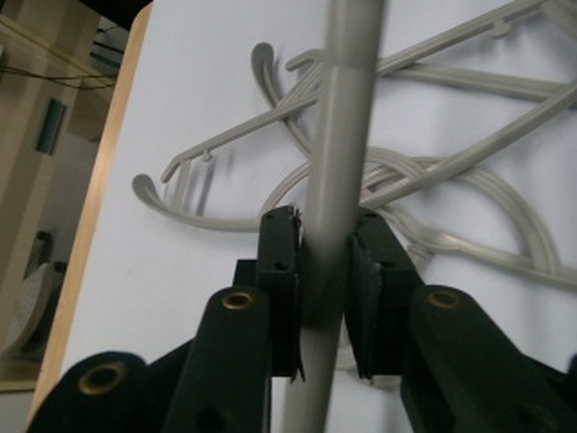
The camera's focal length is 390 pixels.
Q1. How far from the camera would you say point (92, 242) is? Tell me briefly.
A1. Depth: 0.464 m.

Q2. How far from the camera would you say point (356, 24) is? Tell me briefly.
A2. Depth: 0.087 m.

Q3. How far from the camera would you say point (146, 192) is? Tell me briefly.
A3. Depth: 0.377 m.

Q4. How far from the camera would you say point (145, 121) is? Tell me briefly.
A4. Depth: 0.470 m.

Q5. How far from the camera would you say point (107, 304) is? Tell me briefly.
A5. Depth: 0.409 m.

Q6. How far from the camera would you say point (73, 291) is? Tell me briefly.
A6. Depth: 0.488 m.

Q7. Let me know the depth of point (552, 163). Tell me briefly.
A7. Somewhere near 0.200 m.

